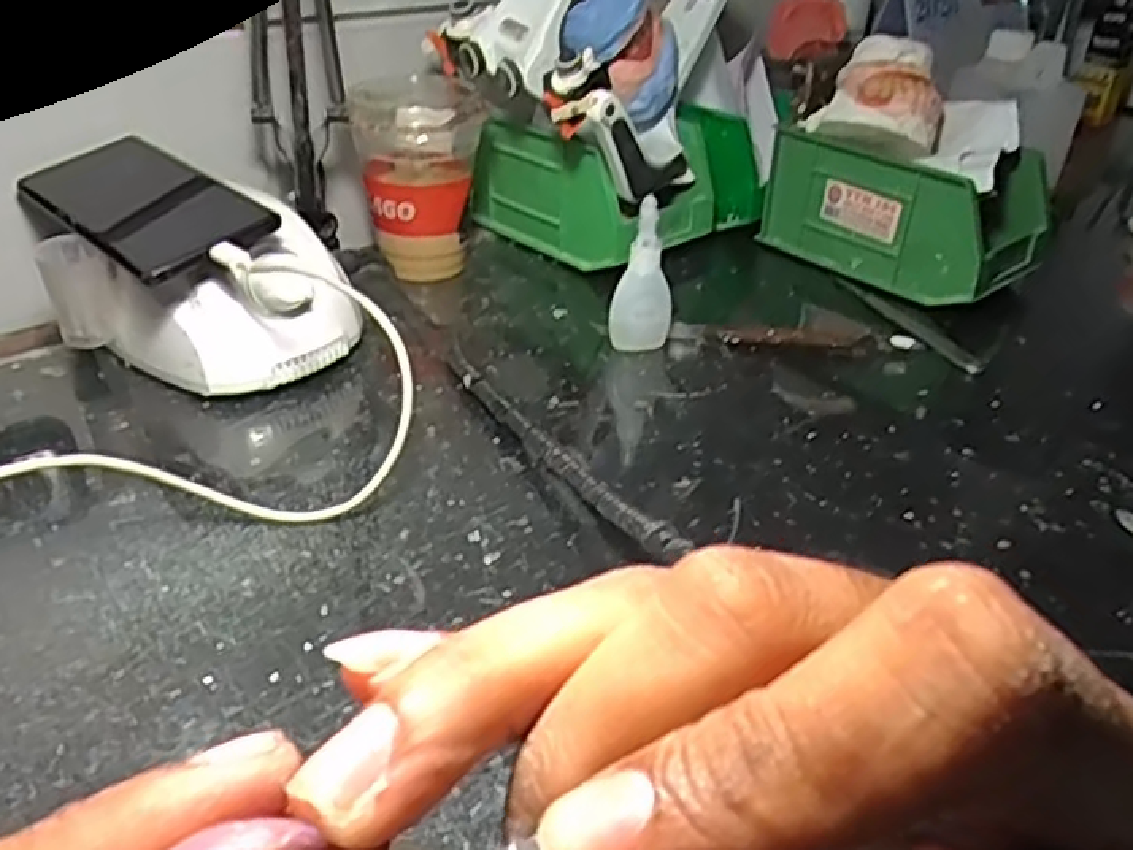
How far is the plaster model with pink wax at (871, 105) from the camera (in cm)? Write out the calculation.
Edge pixels: (805, 118), (932, 153)
Physical size ≈ 8.8 cm
Apparent size = √((932 − 805)² + (153 − 118)²) = 132 px
Focal length ≈ 920 px
Distance from the camera = focal length × physical size / apparent size = 920 × 8.8 / 132 = 61.3 cm
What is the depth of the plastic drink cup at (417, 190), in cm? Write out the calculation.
Edge pixels: (413, 74), (442, 280)
Physical size ≈ 13.7 cm
Apparent size = √((442 − 413)² + (280 − 74)²) = 208 px
Distance from the camera = focal length × physical size / apparent size = 920 × 13.7 / 208 = 60.6 cm
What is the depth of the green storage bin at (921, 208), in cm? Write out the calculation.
Edge pixels: (764, 207), (1047, 233)
Physical size ≈ 19.9 cm
Apparent size = √((1047 − 764)² + (233 − 207)²) = 284 px
Distance from the camera = focal length × physical size / apparent size = 920 × 19.9 / 284 = 64.5 cm
